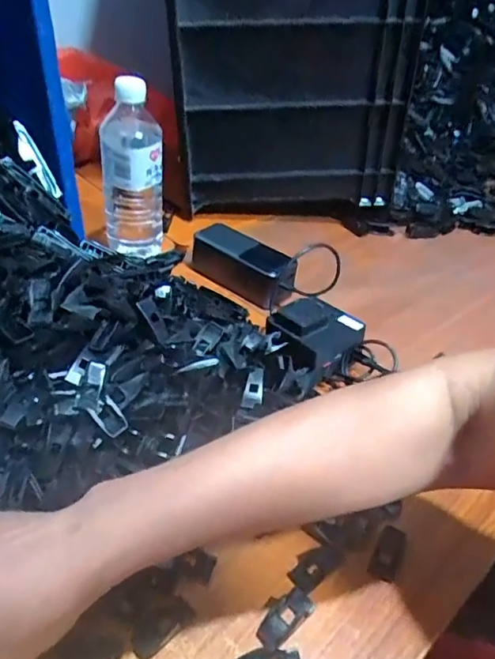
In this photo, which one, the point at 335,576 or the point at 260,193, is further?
the point at 260,193

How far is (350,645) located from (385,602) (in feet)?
0.131

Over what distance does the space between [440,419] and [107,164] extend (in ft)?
1.560

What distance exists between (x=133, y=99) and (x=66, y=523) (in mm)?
463

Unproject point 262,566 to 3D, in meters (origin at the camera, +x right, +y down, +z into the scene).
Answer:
(0.011, 0.171, 0.369)

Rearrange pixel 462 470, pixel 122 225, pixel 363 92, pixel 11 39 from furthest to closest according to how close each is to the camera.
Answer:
pixel 363 92, pixel 122 225, pixel 11 39, pixel 462 470

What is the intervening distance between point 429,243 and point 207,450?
2.022 feet

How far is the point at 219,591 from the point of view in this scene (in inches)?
13.96

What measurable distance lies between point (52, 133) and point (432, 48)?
103.8cm

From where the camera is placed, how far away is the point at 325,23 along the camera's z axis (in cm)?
67.8

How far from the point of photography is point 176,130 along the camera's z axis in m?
0.706

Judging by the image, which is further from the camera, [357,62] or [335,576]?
[357,62]

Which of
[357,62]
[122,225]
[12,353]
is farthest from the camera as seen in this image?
[357,62]

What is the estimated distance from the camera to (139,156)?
583 millimetres

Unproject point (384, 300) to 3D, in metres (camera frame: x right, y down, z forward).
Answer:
(0.177, -0.037, 0.661)

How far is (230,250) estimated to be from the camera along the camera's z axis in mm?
613

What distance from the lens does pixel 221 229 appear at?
645 mm

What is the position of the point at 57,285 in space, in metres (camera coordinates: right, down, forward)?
(-0.162, -0.037, 0.437)

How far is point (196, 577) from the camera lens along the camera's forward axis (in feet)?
1.170

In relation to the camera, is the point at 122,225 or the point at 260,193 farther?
the point at 260,193

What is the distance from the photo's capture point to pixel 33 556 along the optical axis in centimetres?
25.6

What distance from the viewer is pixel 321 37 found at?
718mm

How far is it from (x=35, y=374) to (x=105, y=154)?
1.012 ft
